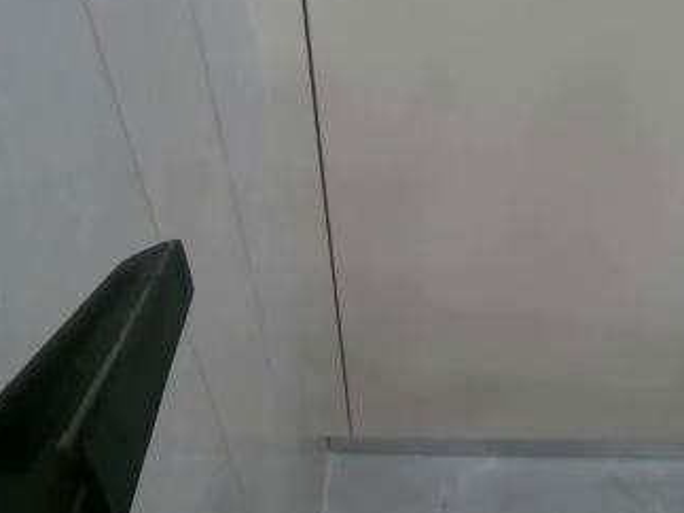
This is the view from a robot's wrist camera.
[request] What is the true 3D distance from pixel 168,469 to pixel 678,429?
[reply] 58.2 centimetres
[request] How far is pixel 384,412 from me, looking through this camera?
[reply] 70.7 centimetres
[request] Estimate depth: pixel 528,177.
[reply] 49.6 centimetres
